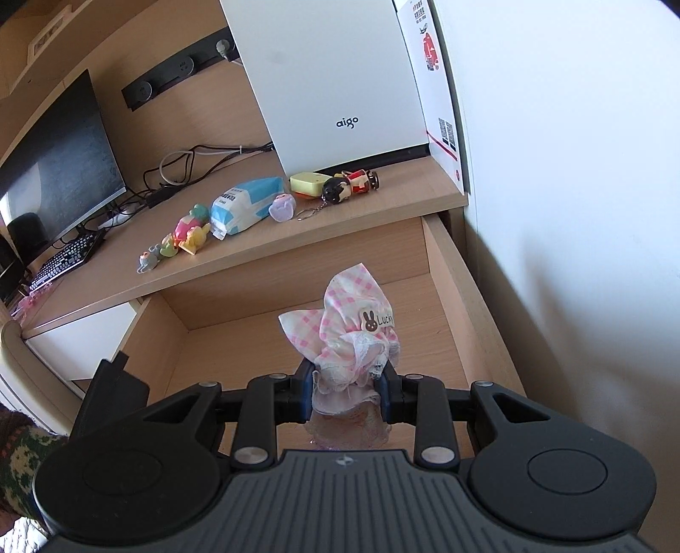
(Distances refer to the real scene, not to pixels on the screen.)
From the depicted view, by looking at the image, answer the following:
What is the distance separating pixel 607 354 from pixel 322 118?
0.396 m

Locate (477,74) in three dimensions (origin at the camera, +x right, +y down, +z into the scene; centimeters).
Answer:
(9.4, -15.6, 17.6)

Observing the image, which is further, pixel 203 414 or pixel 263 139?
pixel 263 139

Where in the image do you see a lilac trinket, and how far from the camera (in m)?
[283,209], 0.355 m

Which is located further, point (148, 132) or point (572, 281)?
point (148, 132)

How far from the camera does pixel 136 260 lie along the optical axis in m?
0.466

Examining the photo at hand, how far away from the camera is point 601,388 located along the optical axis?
12.9 cm

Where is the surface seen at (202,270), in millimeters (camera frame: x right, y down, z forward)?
(-178, -25, 361)

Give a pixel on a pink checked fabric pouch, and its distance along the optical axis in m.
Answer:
(355, 340), 0.123 m

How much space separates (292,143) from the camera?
392 mm

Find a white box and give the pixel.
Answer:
(323,77)

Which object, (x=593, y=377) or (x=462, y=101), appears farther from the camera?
(x=462, y=101)

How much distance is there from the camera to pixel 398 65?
1.064 ft

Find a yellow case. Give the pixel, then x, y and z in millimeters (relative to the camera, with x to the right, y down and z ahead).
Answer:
[308,184], at (-46, -129, 366)

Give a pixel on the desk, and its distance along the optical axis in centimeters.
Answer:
(361, 213), 32.7 centimeters

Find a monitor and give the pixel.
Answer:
[64, 166]

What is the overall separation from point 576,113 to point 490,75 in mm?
89

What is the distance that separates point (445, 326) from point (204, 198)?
547mm

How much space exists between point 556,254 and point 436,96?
0.210 meters

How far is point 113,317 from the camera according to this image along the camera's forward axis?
1.356 feet

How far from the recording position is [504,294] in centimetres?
27.1

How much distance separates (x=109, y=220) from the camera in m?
0.828

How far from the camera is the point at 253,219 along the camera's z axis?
15.01 inches
